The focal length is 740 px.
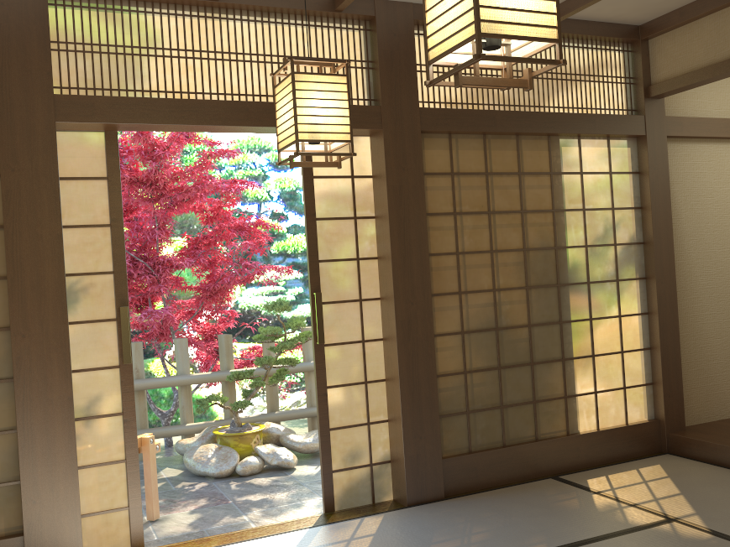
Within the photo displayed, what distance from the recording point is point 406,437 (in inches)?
173

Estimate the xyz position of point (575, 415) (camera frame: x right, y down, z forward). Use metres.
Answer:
(1.41, 0.96, 5.02)

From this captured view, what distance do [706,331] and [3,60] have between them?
16.1 feet

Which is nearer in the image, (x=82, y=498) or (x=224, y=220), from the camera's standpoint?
(x=82, y=498)

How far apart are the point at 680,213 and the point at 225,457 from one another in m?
3.87

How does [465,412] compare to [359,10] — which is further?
[465,412]

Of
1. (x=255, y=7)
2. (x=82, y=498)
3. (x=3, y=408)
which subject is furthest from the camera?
(x=255, y=7)

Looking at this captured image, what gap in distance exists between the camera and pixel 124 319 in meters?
3.89

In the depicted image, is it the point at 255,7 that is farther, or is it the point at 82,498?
the point at 255,7

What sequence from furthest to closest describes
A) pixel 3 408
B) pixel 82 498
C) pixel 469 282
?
1. pixel 469 282
2. pixel 82 498
3. pixel 3 408

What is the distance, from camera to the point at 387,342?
4.49 m

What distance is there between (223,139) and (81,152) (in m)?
6.75

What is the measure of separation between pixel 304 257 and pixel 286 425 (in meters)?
3.29

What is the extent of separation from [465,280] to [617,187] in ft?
4.62

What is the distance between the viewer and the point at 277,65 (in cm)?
422

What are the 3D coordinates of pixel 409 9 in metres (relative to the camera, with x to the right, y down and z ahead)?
(0.27, -1.58, 4.47)

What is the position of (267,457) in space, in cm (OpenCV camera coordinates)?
(-76, 143, 577)

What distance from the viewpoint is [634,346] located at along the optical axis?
5.24 m

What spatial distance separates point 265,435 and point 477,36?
208 inches

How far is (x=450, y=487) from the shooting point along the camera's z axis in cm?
455

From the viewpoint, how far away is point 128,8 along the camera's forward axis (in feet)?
12.8

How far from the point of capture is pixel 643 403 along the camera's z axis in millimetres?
5266

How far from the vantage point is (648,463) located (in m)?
4.96
